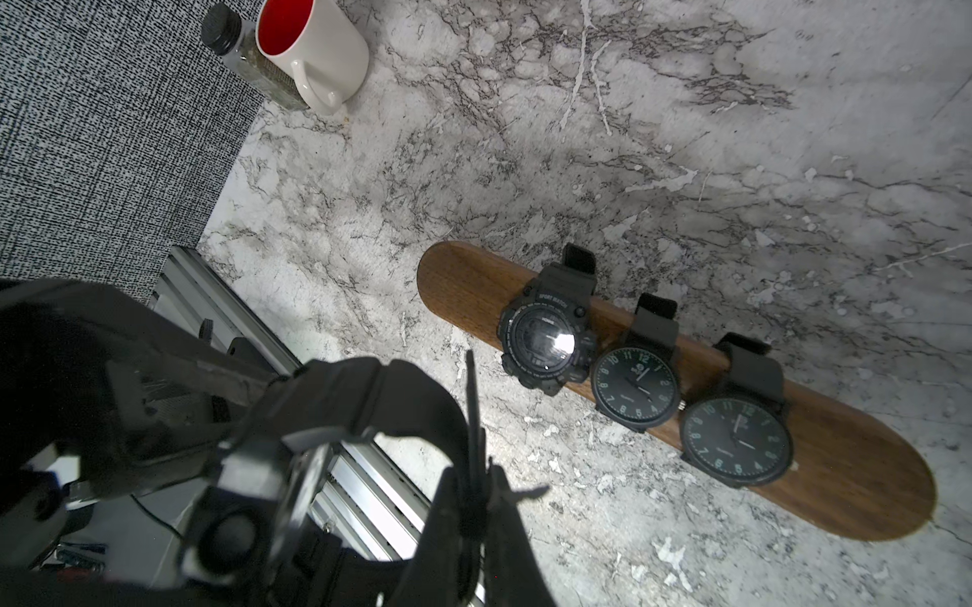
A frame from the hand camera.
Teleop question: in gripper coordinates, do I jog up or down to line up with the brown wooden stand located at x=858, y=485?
Down
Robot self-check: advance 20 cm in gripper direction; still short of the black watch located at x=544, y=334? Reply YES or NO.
NO
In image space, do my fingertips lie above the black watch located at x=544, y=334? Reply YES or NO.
NO
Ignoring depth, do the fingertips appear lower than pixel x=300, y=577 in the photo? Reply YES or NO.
NO
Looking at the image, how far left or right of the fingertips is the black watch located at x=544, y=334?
Right: 3.7 cm
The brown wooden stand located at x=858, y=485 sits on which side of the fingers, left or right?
Right
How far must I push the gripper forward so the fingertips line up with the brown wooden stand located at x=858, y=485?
Roughly 3.1 cm
